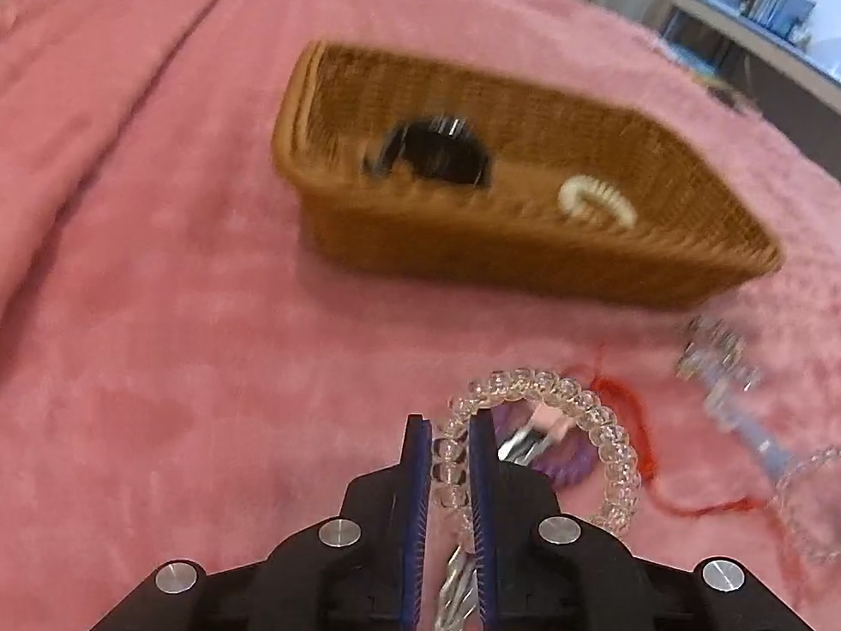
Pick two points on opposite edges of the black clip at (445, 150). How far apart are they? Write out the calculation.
Physical size ≈ 5.6 cm
Edge pixels: (384, 141), (491, 158)
Size in pixels = √((491 - 384)² + (158 - 141)²) = 108 px
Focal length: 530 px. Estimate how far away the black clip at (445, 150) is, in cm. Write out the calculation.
Distance = focal length × physical size / size in pixels = 530 × 5.6 / 108 = 27.5 cm
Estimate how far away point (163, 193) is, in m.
0.243
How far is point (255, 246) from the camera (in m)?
0.237
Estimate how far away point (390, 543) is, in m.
0.075
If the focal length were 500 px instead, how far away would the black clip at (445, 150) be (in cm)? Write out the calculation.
Distance = focal length × physical size / size in pixels = 500 × 5.6 / 108 = 25.9 cm
